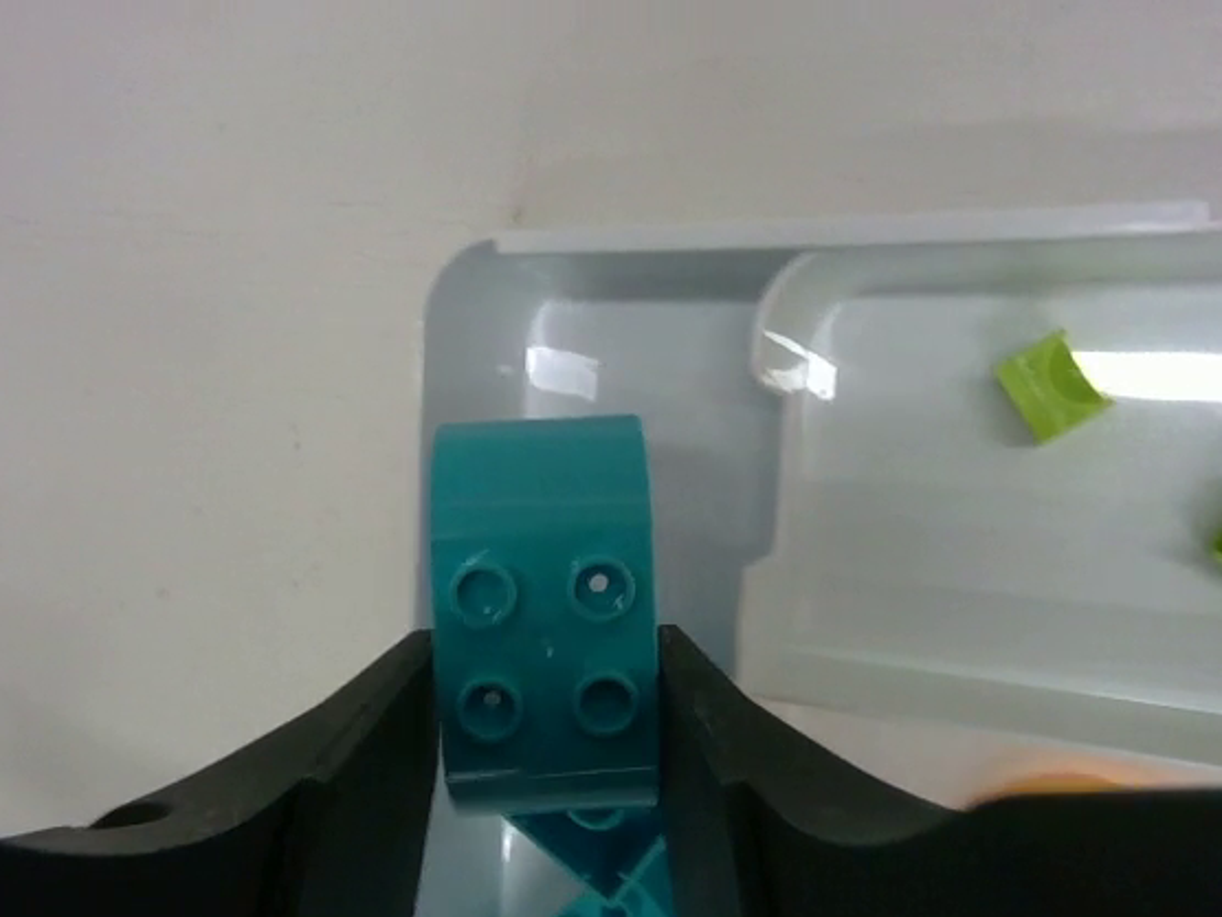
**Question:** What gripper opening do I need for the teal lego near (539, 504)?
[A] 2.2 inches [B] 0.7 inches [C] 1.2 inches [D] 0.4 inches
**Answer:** C

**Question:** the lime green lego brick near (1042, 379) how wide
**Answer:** 0.5 inches

